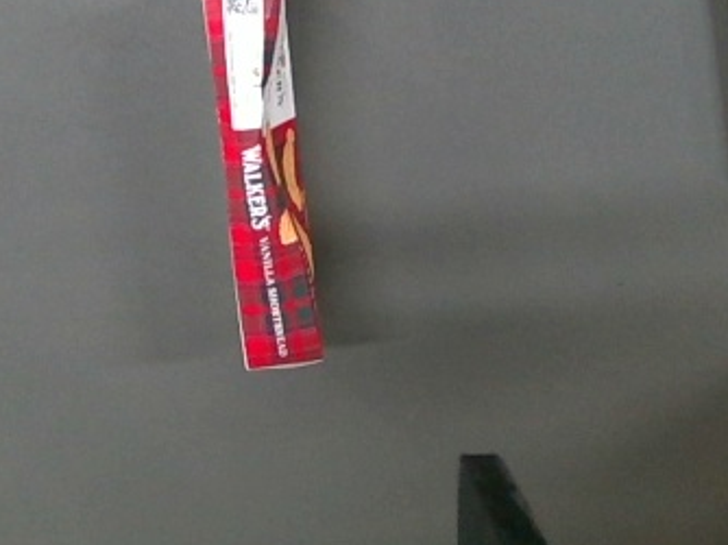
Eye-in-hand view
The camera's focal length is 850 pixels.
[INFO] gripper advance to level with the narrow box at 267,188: 27.3 centimeters
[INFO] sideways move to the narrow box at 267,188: Right 1.3 centimeters
